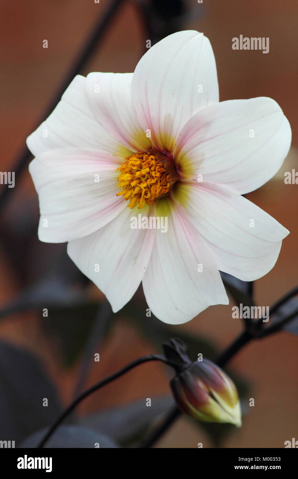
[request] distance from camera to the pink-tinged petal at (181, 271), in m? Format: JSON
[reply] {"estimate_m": 0.252}
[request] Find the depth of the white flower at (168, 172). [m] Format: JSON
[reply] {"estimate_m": 0.263}
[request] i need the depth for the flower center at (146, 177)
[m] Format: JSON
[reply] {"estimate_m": 0.261}
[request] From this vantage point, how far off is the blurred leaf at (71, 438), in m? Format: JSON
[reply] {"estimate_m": 0.308}
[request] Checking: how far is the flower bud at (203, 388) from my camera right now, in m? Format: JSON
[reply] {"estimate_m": 0.259}
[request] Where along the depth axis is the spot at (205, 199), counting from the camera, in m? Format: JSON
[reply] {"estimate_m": 0.244}
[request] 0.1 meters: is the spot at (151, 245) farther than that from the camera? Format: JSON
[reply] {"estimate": true}
